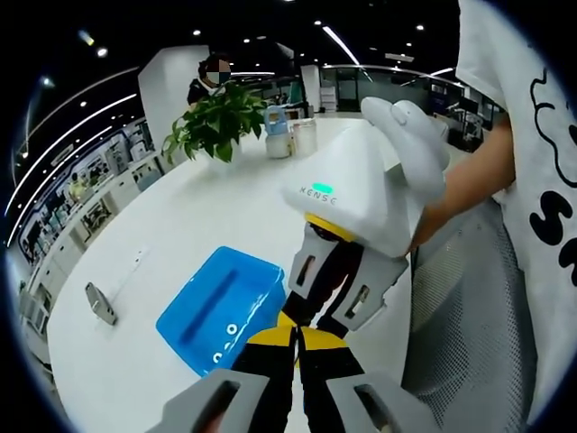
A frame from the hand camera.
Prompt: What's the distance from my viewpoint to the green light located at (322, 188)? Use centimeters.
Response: About 7.3 centimeters.

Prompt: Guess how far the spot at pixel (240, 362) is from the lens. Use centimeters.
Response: 6.1 centimeters from the camera.

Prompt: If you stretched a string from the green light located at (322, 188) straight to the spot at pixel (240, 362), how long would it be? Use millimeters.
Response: Looks like 79 millimeters.

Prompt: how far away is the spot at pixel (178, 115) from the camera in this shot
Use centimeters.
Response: Roughly 192.5 centimeters.

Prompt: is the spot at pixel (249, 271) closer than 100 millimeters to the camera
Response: no

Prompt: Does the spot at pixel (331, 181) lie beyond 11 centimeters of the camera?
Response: no

